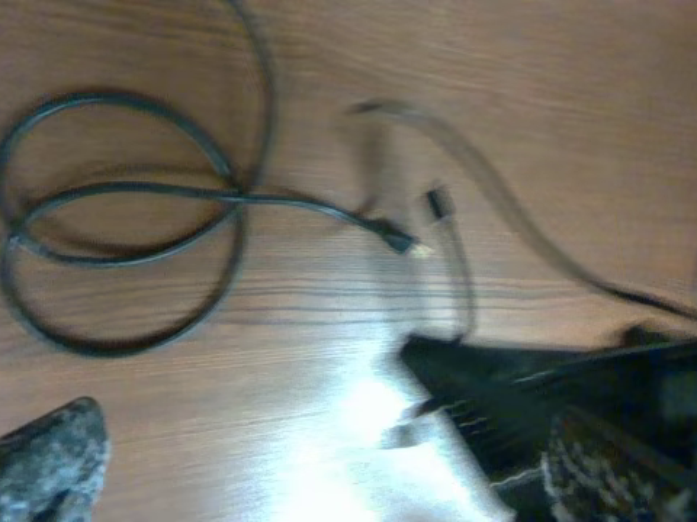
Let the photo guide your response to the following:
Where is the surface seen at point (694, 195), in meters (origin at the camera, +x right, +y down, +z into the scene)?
(0.381, -0.073, 0.524)

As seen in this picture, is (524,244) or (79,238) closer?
(79,238)

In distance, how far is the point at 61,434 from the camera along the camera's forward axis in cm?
8.1

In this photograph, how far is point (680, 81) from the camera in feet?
1.557

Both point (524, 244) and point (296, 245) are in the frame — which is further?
point (524, 244)

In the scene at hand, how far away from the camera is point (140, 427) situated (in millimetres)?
286

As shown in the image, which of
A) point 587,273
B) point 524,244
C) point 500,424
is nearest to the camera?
point 500,424

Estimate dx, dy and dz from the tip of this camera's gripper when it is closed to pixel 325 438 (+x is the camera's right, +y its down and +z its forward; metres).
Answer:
(-0.014, 0.100, 0.258)

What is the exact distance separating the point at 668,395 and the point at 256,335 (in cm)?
22.6

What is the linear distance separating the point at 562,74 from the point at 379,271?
23.2 cm

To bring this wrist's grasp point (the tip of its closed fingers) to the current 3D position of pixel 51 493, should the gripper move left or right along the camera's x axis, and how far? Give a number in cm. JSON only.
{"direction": "left", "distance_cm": 4.8}

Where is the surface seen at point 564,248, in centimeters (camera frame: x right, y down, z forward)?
(19.9, -1.1, 43.9)

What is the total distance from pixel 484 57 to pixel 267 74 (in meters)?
0.172

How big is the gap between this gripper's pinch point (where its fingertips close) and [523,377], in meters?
0.097

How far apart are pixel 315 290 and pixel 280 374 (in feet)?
0.207

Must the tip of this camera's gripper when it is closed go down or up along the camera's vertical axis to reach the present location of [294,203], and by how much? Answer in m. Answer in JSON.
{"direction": "up", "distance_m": 0.071}

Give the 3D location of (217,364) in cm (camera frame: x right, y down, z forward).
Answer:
(-8.5, 6.7, 30.2)

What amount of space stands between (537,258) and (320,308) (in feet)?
0.702

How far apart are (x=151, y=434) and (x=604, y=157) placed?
0.443 meters

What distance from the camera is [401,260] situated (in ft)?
1.166

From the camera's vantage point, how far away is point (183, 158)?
269mm

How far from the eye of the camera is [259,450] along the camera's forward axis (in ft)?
1.076

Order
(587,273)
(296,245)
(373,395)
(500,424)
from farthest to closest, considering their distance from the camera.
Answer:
(587,273) → (373,395) → (296,245) → (500,424)

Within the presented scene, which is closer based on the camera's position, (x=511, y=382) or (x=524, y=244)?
(x=511, y=382)

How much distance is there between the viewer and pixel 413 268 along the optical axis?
36.1 cm

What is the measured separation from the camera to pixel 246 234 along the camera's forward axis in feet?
0.967

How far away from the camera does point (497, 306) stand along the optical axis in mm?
412
